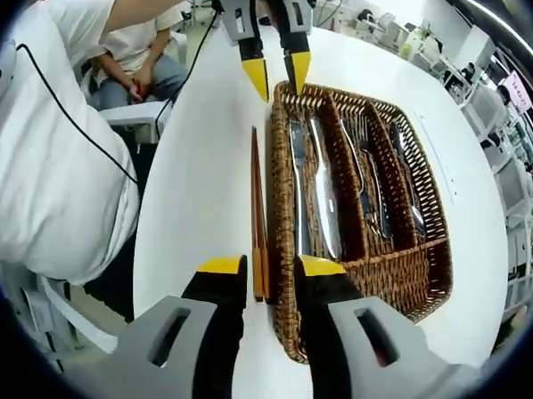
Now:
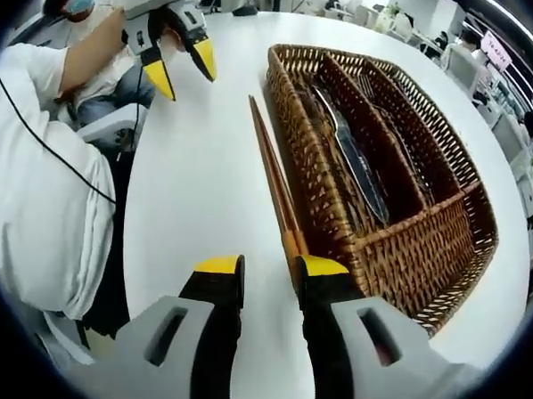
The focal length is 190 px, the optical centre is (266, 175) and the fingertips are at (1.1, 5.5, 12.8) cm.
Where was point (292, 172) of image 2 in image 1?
[272, 203]
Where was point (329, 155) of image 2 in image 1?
[304, 193]
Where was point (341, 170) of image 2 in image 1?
[311, 208]
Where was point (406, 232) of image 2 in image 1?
[355, 268]
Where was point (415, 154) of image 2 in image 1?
[388, 202]
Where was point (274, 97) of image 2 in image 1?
[272, 132]
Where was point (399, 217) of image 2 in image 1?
[348, 257]
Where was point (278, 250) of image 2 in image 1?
[249, 260]
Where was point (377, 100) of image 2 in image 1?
[369, 143]
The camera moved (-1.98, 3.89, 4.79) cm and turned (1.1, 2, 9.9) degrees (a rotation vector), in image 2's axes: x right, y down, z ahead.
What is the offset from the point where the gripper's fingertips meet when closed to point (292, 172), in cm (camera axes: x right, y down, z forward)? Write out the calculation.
Same point in image 1: (272, 203)
Lens distortion: small
Corrected for the turn = (272, 203) rotated by (-1.1, -2, -9.9) degrees = (270, 206)
Parallax in y = 206 − 172 = 34 px
Pixels from centre = 206 − 175 = 31 px
Depth = (focal length × move down − pixels from centre × move ahead) / parallax = (190 × 3.89 − 31 × 4.79) / 34 = (739.1 − 148.49) / 34 = 590.61 / 34 = 17.4 cm
Right of the camera = (x − centre x) × depth / focal length = (292 − 266) × 17.4 / 190 = 2.4 cm
Down from the camera = (y − centre y) × depth / focal length = (172 − 175) × 17.4 / 190 = -0.3 cm
From the fingertips = (right, down, depth) − fingertips = (2.4, -0.3, 17.4) − (1.1, 5.5, 12.8) = (1.3, -5.8, 4.6) cm
Would the fingertips close on that exact spot? no
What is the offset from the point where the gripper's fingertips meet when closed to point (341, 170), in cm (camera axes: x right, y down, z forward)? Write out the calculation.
Same point in image 1: (311, 208)
Lens distortion: small
Corrected for the turn = (311, 208) rotated by (-1.1, -2, -9.9) degrees = (309, 204)
Parallax in y = 204 − 170 = 34 px
Pixels from centre = 204 − 175 = 29 px
Depth = (focal length × move down − pixels from centre × move ahead) / parallax = (190 × 3.89 − 29 × 4.79) / 34 = (739.1 − 138.91) / 34 = 600.19 / 34 = 17.7 cm
Right of the camera ≈ 7.3 cm
Down from the camera ≈ -0.4 cm
From the fingertips = (right, down, depth) − fingertips = (7.3, -0.4, 17.7) − (1.1, 5.5, 12.8) = (6.2, -5.9, 4.9) cm
Would the fingertips close on that exact spot? no
